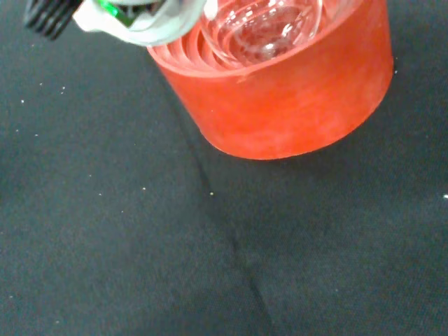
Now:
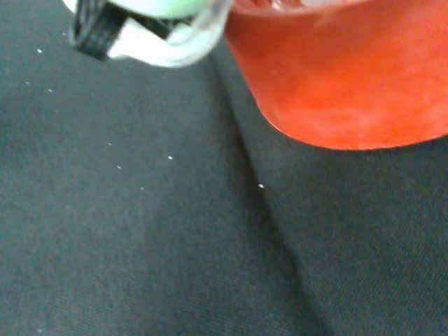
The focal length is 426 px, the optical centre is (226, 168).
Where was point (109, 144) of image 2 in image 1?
[90, 176]
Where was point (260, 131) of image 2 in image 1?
[207, 151]
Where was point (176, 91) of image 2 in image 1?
[140, 125]
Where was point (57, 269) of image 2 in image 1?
[62, 277]
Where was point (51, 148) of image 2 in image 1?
[44, 183]
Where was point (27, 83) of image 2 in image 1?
[17, 131]
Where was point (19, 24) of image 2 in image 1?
[1, 78]
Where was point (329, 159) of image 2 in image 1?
[258, 167]
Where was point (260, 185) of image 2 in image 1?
[211, 193]
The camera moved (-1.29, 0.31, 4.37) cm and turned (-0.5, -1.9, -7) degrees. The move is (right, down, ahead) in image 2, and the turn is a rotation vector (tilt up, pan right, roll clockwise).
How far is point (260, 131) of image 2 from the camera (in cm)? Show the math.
Match in image 1: (207, 151)
Lens distortion: small
Corrected for the turn = (207, 151) rotated by (0.5, 1.9, 7) degrees = (224, 146)
Parallax in x = 224 - 260 = -36 px
Pixels from centre = 224 - 226 = -2 px
Depth = (focal length * move right - pixels from centre * move ahead) / parallax = (426 * (-1.29) - (-2) * 4.37) / (-36) = (-549.54 - (-8.74)) / (-36) = -540.8 / (-36) = 15.0 cm
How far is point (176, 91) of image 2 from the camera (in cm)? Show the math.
Match in image 1: (140, 125)
Lens distortion: small
Corrected for the turn = (140, 125) rotated by (0.5, 1.9, 7) degrees = (161, 112)
Parallax in y = 112 - 91 = 21 px
Pixels from centre = 112 - 168 = -56 px
Depth = (focal length * move down - pixels from centre * move ahead) / parallax = (426 * 0.31 - (-56) * 4.37) / 21 = (132.06 - (-244.72)) / 21 = 376.78 / 21 = 17.9 cm
